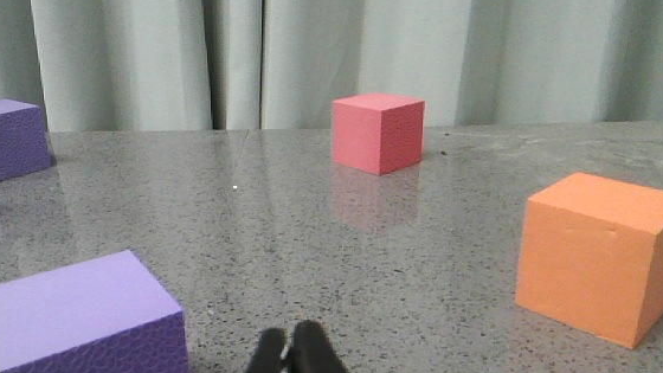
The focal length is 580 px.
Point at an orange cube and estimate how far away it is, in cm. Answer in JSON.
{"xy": [590, 255], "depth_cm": 28.1}
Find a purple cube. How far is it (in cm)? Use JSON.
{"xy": [88, 370], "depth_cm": 19.5}
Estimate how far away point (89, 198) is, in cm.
48.8
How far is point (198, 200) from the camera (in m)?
0.480
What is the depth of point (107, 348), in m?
0.196
